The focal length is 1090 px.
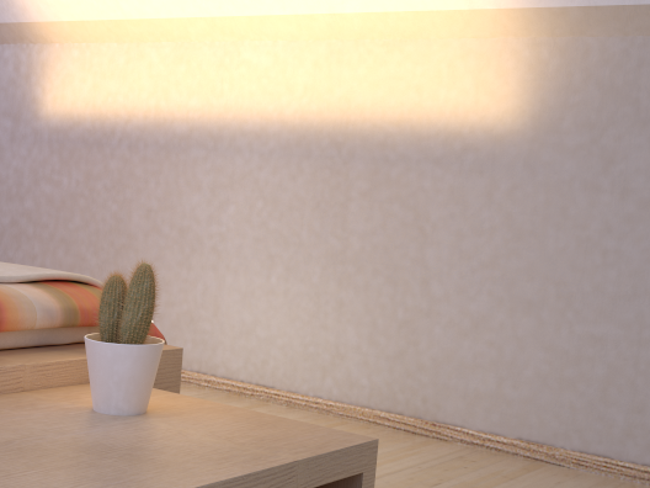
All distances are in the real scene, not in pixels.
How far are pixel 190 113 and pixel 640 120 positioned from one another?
5.40ft

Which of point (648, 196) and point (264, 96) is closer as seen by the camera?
point (648, 196)

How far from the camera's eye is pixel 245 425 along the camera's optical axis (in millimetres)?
1928

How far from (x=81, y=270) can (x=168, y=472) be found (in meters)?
2.83

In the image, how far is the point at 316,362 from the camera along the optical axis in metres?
3.67

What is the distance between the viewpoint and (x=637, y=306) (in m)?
3.07

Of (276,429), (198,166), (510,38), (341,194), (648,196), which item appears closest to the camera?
(276,429)

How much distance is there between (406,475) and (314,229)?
3.46 ft

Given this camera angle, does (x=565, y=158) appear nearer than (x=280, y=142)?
Yes

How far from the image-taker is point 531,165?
3255 millimetres

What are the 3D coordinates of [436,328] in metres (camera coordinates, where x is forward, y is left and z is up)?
(3.42, -0.35, -0.27)

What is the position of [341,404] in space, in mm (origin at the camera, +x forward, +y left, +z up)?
(3589, -55, -532)

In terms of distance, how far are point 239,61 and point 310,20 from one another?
354 mm

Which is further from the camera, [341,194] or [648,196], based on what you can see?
[341,194]

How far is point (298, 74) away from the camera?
3723 mm

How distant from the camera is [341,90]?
3.63 metres

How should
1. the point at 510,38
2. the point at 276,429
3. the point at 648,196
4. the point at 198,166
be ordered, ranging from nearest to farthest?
the point at 276,429 < the point at 648,196 < the point at 510,38 < the point at 198,166

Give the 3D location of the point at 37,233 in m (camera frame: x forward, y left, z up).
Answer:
(4.43, 1.17, 0.04)

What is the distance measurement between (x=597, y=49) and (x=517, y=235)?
1.89ft

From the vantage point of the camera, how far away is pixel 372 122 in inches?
140

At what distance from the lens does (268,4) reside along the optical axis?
367 centimetres

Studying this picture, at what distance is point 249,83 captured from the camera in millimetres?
3838

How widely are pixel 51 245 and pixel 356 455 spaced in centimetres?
280
